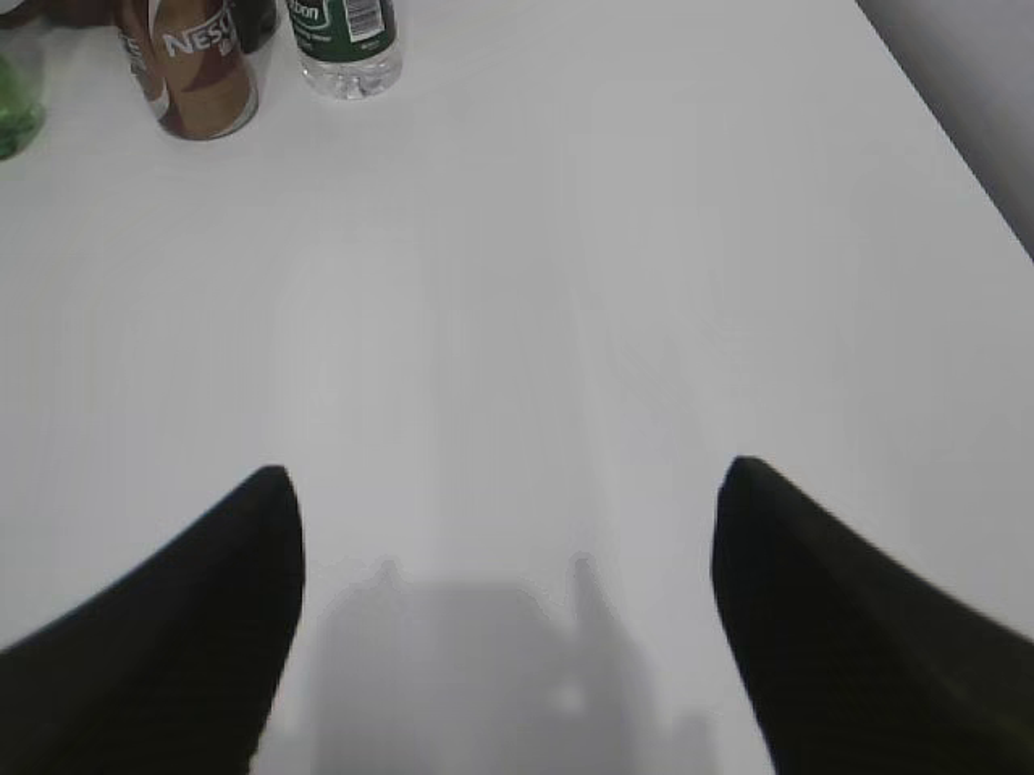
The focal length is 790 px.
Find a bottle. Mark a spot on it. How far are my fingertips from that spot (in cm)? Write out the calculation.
Where the fingertips would meet: at (513, 524), depth ≈ 12.1 cm
Bottle: at (349, 49), depth ≈ 32.8 cm
Forward = object depth - fingertip depth = 32.8 - 12.1 = 20.7 cm
Right of the fingertips ≈ -6.9 cm
Down from the fingertips ≈ -15.2 cm
Straight-line distance = sqrt(forward^2 + right^2 + down^2) = sqrt(20.7^2 + (-6.9)^2 + (-15.2)^2) = 26.6 cm
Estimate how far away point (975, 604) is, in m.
0.219
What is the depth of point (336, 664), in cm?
21.3
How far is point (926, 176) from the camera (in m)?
0.311
